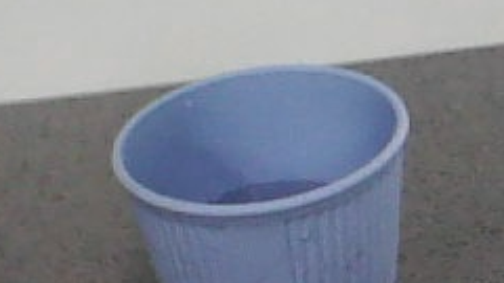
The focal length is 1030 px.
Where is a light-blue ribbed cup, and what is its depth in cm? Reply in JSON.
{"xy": [259, 175], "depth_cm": 32.9}
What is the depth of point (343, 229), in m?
0.259
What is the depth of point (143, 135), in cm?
30.2
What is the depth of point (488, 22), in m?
0.538
